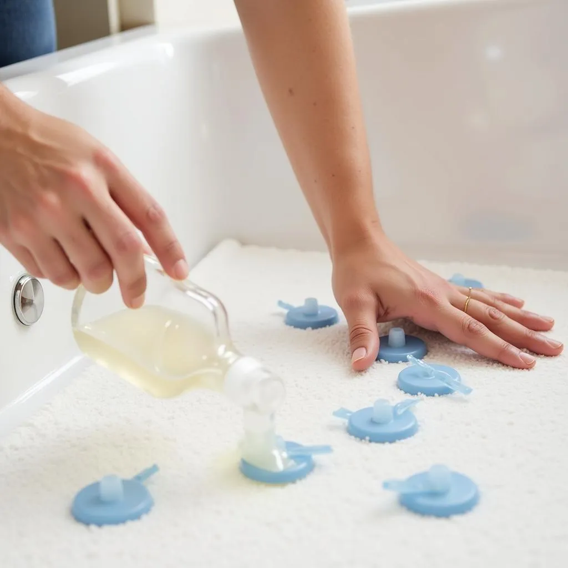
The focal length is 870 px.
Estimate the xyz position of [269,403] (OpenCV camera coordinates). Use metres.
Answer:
(-0.01, 0.09, 0.67)

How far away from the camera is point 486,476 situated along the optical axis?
0.70 meters

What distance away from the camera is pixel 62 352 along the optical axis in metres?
0.97

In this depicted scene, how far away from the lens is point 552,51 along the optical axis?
1.19 metres

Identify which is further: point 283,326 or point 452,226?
point 452,226

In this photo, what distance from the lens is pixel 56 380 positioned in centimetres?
94

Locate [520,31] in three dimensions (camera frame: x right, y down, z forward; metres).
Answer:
(0.33, -0.35, 1.20)

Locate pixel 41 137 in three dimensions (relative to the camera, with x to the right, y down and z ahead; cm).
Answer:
(-17, -10, 62)

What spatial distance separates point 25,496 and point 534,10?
922mm

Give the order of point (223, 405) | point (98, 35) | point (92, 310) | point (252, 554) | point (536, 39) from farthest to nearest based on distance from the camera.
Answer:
point (98, 35) > point (536, 39) > point (92, 310) > point (223, 405) > point (252, 554)

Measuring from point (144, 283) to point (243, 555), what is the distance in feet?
0.68

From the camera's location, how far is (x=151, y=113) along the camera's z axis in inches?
46.2

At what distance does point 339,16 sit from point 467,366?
0.43 meters

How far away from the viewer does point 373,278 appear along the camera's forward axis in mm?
948

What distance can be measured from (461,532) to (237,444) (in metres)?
0.22

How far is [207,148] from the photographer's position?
1314 millimetres

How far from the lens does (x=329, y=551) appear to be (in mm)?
611

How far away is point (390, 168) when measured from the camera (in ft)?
4.20

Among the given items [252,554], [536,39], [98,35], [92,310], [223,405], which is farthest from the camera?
[98,35]

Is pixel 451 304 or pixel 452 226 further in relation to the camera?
pixel 452 226

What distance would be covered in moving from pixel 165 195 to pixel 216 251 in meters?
0.14

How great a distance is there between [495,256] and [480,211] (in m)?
0.07

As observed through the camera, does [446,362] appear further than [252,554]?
Yes
